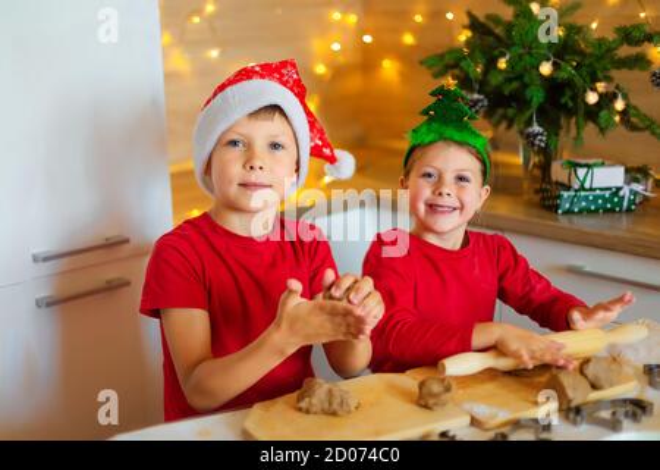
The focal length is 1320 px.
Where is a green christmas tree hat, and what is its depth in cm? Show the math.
Location: (449, 125)
Edges: (423, 109), (487, 149)
Apparent span = √((487 - 423)² + (149 - 109)²) = 75 px
Real span ≈ 14.2 cm
Depth = focal length · real span / apparent span = 1320 · 14.2 / 75 = 249.9 cm
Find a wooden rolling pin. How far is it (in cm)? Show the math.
Location: (566, 338)
Edges: (439, 369), (647, 329)
Apparent span = √((647 - 439)² + (369 - 329)²) = 212 px
Real span ≈ 35.3 cm
Depth = focal length · real span / apparent span = 1320 · 35.3 / 212 = 219.8 cm
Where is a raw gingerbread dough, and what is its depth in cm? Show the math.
Location: (324, 398)
Edges: (298, 394), (358, 404)
Apparent span = √((358 - 298)² + (404 - 394)²) = 61 px
Real span ≈ 9.4 cm
Depth = focal length · real span / apparent span = 1320 · 9.4 / 61 = 203.4 cm
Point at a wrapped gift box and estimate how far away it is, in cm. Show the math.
Location: (588, 200)
Edges: (541, 200), (635, 200)
Apparent span = 635 - 541 = 94 px
Real span ≈ 24.0 cm
Depth = focal length · real span / apparent span = 1320 · 24.0 / 94 = 337.0 cm
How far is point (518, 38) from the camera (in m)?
3.399
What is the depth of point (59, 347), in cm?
288.0
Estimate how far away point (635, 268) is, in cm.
313.0
